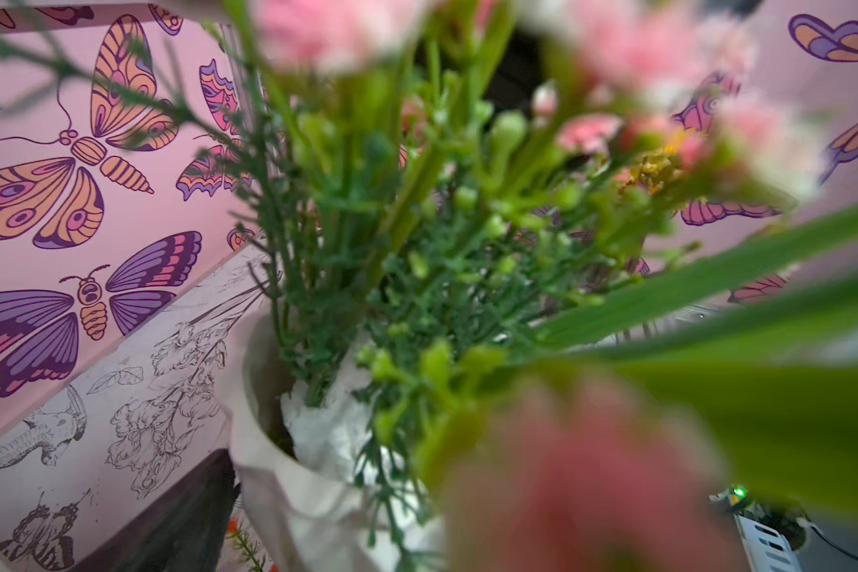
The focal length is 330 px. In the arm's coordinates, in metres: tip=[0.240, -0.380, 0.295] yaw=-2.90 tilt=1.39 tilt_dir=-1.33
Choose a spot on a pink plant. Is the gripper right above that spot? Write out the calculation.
Pink plant: at (586, 503)
Going straight down, the gripper lands: below the picture
Error right in the picture ≈ 0.029 m
Error up in the picture ≈ -0.025 m, after correcting for the viewing angle (in raw pixels, the point is above the landing spot)
Picture right, in the arm's axes = (cos(yaw), sin(yaw)) = (cos(-2.90), sin(-2.90)) = (-0.971, -0.239)
Picture up, in the arm's axes = (-sin(yaw), cos(yaw)) = (0.239, -0.971)
Move = error right × picture right + error up × picture up = 0.029 × (-0.971, -0.239) + (-0.025) × (0.239, -0.971) = (-0.034, 0.017) m
New position = tip + move = (0.240, -0.380) + (-0.034, 0.017) = (0.206, -0.363) m
Distance to move = √((-0.034)² + 0.017²) = 0.038 m
Lined up (within 0.02 m)? 0.038 ≥ 0.02, so no
